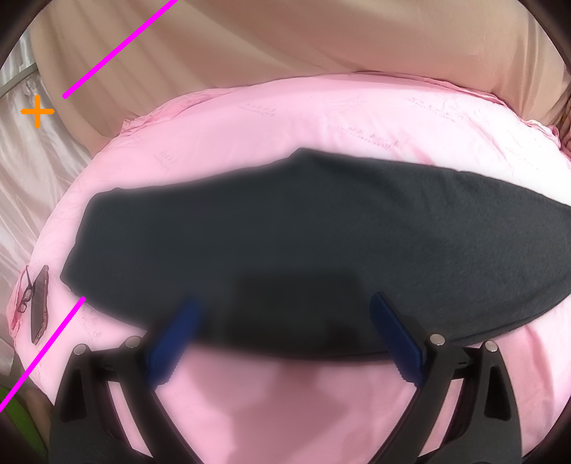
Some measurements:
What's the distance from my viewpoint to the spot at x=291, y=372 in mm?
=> 128
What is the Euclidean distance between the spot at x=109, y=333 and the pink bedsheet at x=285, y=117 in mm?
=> 398
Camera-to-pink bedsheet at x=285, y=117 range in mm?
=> 341
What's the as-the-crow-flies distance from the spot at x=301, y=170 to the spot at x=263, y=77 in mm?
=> 343
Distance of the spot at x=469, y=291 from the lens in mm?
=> 129
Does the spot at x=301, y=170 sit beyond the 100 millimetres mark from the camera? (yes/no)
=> Yes.
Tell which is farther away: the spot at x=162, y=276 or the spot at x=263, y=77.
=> spot at x=263, y=77
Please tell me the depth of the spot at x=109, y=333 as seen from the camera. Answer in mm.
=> 157
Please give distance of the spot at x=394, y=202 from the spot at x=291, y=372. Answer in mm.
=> 171
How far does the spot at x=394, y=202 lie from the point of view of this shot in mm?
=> 190
